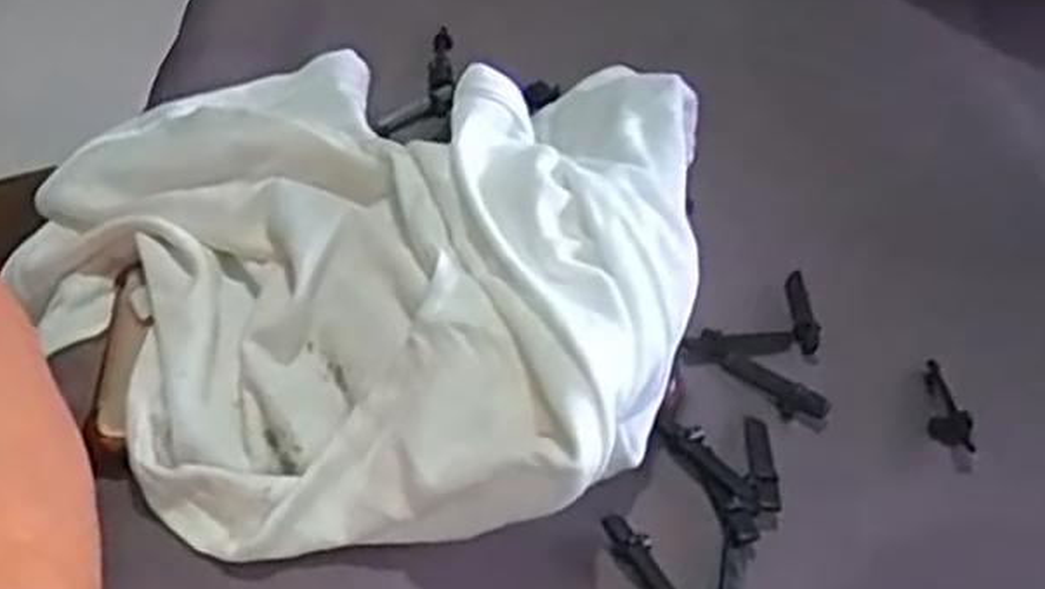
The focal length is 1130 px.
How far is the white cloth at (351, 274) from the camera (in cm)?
34.9
